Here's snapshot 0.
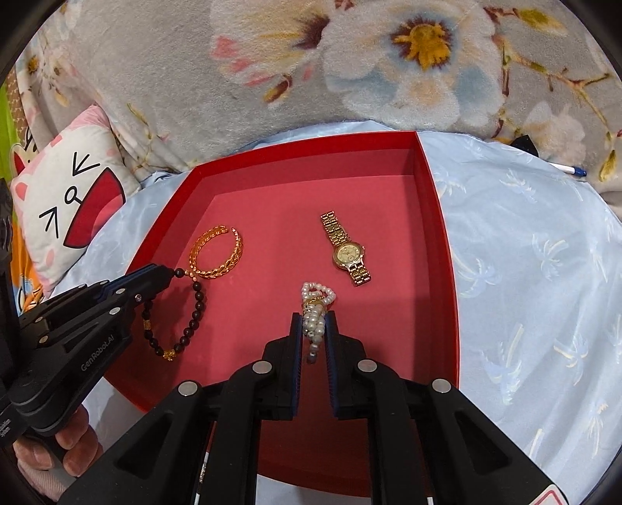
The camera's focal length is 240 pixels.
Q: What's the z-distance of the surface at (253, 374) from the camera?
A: 0.074 metres
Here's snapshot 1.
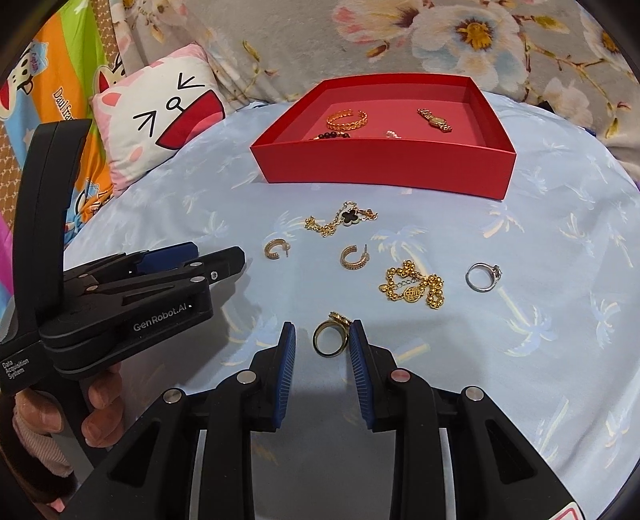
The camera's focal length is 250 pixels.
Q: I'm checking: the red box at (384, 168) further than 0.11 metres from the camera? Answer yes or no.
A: yes
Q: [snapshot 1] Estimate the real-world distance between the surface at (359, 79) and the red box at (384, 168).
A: 0.250 metres
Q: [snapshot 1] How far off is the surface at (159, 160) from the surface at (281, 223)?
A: 0.483 metres
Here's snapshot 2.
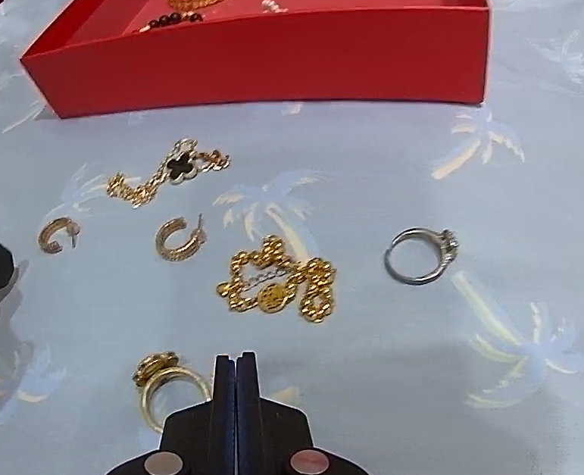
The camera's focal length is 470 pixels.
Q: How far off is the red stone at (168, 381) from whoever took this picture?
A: 0.134 metres
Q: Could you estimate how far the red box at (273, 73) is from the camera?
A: 0.206 metres
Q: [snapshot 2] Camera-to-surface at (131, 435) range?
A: 0.123 metres
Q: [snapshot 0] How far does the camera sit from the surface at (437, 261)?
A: 0.125 metres
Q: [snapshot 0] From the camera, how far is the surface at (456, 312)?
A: 0.088 metres
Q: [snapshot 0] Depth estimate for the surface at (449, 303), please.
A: 0.097 metres
